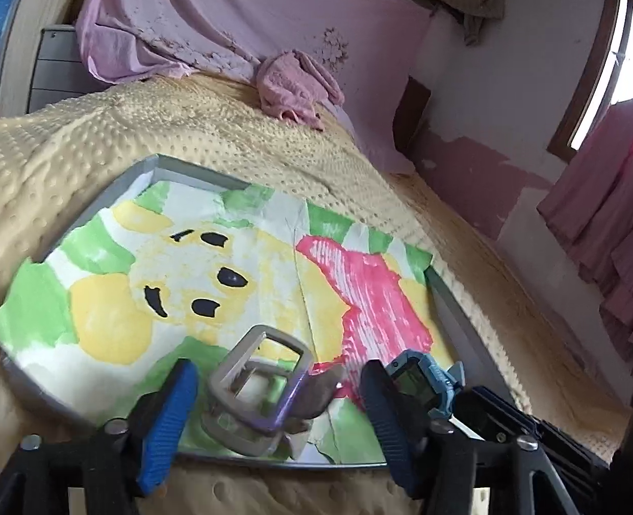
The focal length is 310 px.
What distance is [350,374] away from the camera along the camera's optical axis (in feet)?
0.663

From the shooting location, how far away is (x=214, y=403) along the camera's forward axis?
11.0 centimetres

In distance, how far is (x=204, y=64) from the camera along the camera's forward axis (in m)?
0.941

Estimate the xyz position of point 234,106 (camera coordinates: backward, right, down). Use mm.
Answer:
(-845, -231, -459)

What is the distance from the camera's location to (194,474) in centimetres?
9.9

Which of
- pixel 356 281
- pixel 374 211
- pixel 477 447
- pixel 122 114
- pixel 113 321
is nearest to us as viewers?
pixel 477 447

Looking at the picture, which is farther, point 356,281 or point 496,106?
point 496,106

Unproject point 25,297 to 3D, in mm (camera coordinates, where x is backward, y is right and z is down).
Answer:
(-82, -112, 13)

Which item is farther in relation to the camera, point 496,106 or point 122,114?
point 496,106

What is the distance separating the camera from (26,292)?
83 mm

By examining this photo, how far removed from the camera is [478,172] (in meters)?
1.303

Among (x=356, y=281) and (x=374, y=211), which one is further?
(x=374, y=211)

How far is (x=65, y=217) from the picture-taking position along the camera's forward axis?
6.51 inches

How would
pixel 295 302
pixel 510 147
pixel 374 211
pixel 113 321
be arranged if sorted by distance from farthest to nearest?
pixel 510 147 → pixel 374 211 → pixel 295 302 → pixel 113 321

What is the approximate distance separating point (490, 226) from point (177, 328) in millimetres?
1339

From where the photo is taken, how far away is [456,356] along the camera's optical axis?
0.299 meters

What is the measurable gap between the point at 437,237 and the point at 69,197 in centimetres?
92.8

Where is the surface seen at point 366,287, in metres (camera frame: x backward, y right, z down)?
(-0.312, 0.050, 0.030)

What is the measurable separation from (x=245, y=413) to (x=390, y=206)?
574 mm

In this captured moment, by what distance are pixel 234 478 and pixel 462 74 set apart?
77.49 inches

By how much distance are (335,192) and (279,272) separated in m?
0.294

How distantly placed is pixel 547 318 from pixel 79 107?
135.4 centimetres

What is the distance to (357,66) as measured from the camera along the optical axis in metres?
1.411
